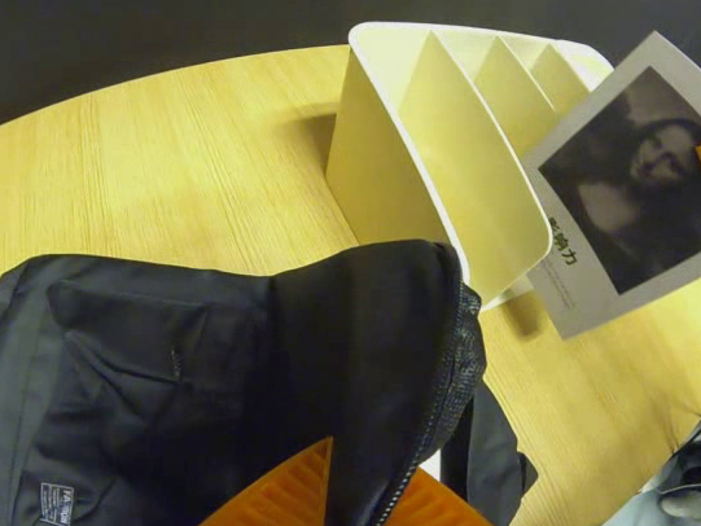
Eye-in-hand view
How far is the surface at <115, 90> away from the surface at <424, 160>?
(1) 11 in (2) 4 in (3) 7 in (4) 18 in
4
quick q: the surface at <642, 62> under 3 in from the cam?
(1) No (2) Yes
1
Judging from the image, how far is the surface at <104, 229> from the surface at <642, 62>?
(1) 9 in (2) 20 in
2
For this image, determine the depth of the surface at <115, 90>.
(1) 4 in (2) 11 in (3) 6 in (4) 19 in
4
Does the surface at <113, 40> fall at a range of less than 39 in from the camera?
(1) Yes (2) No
1
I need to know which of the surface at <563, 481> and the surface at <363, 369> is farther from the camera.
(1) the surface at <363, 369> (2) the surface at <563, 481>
2
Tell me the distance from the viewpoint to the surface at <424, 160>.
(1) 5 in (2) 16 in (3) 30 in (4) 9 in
2
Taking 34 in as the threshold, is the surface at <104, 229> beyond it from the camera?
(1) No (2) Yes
1
